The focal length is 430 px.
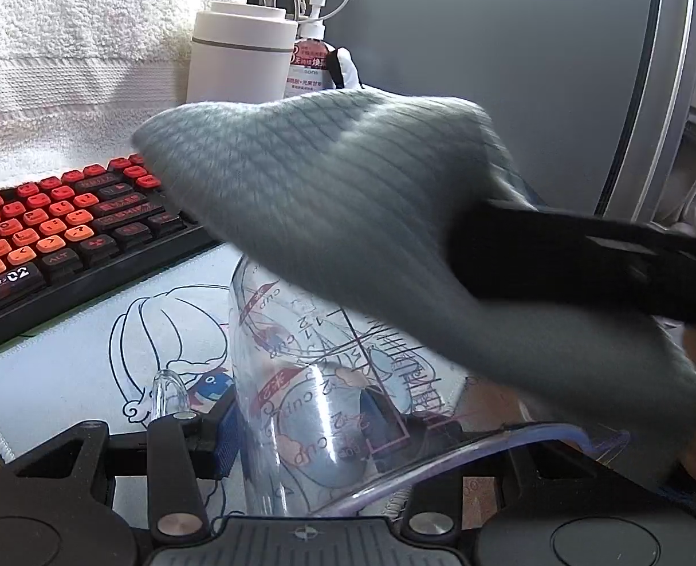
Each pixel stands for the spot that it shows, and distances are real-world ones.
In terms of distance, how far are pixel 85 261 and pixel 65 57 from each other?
171mm

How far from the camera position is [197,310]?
0.661ft

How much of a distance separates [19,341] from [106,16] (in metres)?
0.241

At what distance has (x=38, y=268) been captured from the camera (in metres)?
0.168

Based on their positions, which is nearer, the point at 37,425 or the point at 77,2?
the point at 37,425

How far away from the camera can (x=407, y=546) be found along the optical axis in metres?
0.053

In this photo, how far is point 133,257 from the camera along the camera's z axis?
0.202 m

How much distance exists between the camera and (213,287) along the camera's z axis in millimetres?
219

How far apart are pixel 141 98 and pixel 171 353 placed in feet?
0.808

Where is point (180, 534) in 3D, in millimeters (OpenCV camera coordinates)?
(-24, 38, 52)

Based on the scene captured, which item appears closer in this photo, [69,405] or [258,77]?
[69,405]

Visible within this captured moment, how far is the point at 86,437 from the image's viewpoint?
0.259 ft

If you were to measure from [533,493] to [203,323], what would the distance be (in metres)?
0.168

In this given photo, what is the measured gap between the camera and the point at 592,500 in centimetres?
5.7

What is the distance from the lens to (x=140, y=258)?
0.206 meters

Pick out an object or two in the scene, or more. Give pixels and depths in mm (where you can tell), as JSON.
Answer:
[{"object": "grey cloth", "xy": [337, 199]}, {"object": "mouse mat", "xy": [78, 358], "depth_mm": 158}, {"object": "clear measuring cup", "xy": [324, 388]}]

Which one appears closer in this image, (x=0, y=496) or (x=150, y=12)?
(x=0, y=496)

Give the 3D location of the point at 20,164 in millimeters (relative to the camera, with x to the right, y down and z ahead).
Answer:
(-222, -83, 221)
